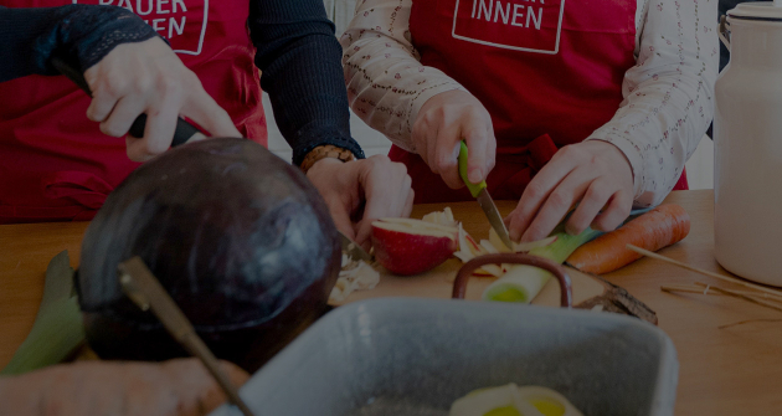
Jaw opening for the carrot located at (636,235)? -> 37 millimetres
would the dark round vegetable be more than 430 millimetres across -> no
I'm trying to figure out if the apple slice or the dark round vegetable is closer to the camera. Which? -> the dark round vegetable
